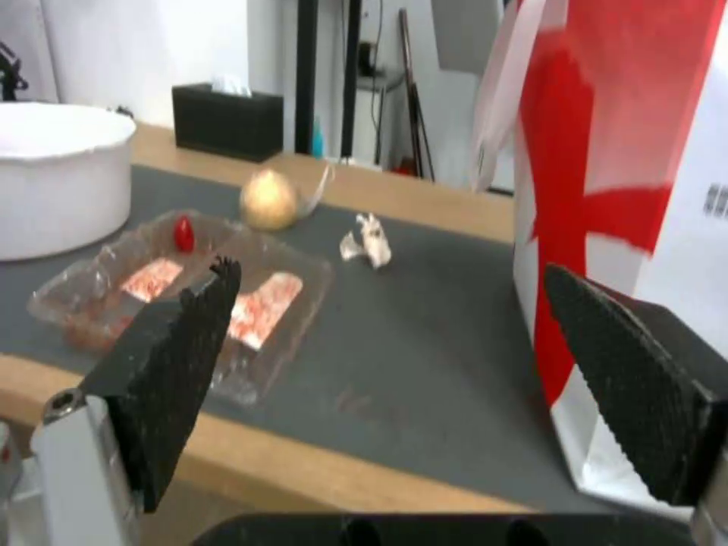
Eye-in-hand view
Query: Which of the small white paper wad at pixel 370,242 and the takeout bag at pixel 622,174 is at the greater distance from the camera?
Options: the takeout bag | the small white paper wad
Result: the small white paper wad
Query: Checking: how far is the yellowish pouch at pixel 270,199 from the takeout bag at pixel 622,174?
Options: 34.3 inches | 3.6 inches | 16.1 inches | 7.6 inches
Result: 16.1 inches
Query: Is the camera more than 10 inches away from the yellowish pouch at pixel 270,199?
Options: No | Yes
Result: Yes
